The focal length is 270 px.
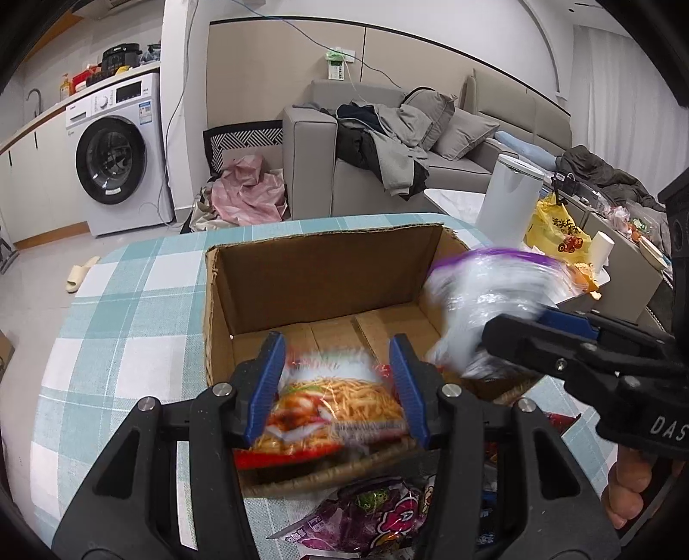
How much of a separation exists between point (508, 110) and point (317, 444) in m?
3.14

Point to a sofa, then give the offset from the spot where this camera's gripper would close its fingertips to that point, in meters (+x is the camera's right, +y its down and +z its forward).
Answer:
[310, 163], offset (-0.143, -0.580, 1.172)

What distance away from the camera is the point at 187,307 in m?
0.29

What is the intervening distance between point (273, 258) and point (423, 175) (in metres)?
1.48

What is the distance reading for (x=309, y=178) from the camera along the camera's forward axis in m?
1.36

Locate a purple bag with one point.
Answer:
(366,517)

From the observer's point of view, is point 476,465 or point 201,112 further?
point 201,112

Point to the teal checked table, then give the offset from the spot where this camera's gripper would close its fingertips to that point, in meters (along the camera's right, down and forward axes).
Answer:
(128, 323), offset (-0.267, 0.036, 0.125)

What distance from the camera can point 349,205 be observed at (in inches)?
60.06

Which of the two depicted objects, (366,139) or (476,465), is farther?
(366,139)

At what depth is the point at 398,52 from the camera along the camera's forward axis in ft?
5.51

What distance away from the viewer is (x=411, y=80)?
1.87 meters

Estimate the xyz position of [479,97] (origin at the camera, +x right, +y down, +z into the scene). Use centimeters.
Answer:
(136.4, -165.5, 189.7)

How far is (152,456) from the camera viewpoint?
0.04 m

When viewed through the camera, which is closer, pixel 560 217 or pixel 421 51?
pixel 560 217

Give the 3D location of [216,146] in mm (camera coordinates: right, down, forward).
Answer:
(-984, -990, 1827)

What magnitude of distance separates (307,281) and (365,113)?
5.376 ft

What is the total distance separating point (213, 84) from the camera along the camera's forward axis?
1543mm

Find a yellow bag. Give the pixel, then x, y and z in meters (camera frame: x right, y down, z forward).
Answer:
[555, 232], at (0.729, -0.120, 0.659)

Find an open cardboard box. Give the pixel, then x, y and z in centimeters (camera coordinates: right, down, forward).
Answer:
(323, 280), at (-1.4, 1.1, 24.9)

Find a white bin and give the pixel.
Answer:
[508,202]

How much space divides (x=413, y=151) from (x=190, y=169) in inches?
54.85

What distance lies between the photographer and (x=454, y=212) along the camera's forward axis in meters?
0.89
